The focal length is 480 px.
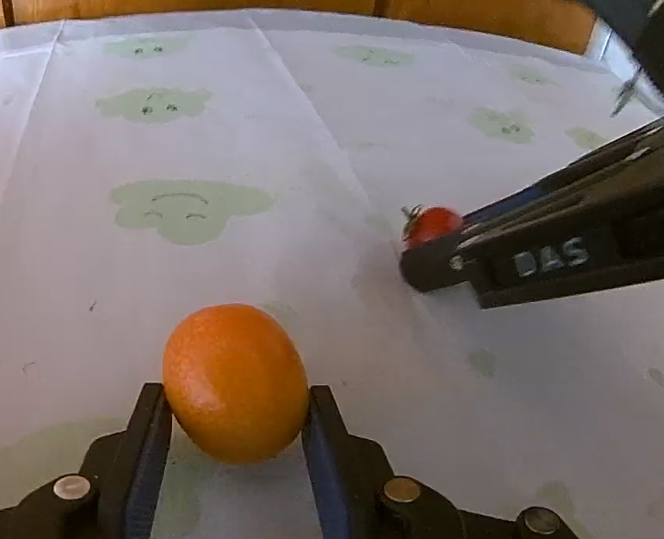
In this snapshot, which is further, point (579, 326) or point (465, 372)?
point (579, 326)

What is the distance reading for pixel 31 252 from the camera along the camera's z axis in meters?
0.16

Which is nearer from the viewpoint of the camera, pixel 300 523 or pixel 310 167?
pixel 300 523

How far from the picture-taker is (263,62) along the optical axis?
31.1 cm

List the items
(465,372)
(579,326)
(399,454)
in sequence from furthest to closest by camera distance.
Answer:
(579,326) → (465,372) → (399,454)

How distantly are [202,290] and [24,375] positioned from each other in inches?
2.72

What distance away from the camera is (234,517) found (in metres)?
0.11

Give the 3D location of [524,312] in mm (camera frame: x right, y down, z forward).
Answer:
(84, 18, 193)

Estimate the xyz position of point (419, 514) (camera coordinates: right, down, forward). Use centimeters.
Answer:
(1.7, 4.1, 7.3)

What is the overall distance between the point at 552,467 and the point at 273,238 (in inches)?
5.46

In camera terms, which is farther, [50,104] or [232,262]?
[50,104]

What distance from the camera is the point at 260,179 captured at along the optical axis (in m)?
0.22

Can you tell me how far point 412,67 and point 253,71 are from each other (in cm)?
13.8

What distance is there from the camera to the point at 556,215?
93mm

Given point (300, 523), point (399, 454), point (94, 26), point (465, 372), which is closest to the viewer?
point (300, 523)

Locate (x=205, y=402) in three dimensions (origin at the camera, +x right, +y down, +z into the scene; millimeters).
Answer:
(-26, 28, 96)

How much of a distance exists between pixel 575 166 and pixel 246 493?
6.54 inches

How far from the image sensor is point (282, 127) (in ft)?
0.83

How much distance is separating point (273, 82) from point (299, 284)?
17.3 centimetres

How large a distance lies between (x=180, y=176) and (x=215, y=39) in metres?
0.19

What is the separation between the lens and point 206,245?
0.591 feet

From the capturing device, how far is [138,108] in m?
0.24

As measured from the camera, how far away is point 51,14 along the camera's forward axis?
343 mm
